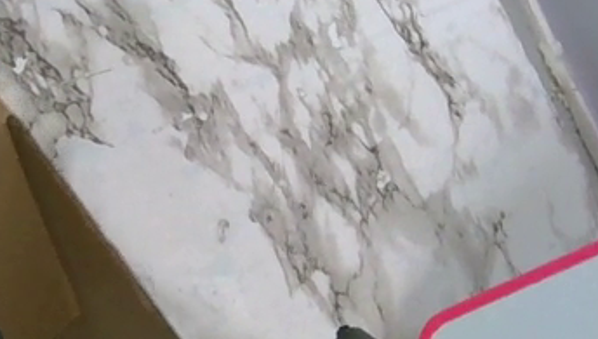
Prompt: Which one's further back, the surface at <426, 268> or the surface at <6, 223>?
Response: surface at <426, 268>

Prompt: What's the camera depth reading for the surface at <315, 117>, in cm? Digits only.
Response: 42.6

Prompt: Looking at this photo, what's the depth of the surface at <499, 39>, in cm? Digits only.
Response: 50.6

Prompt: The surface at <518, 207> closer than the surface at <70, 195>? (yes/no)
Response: no

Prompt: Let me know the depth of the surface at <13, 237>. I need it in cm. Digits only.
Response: 16.7

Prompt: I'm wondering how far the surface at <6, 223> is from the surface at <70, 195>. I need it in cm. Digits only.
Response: 1.7

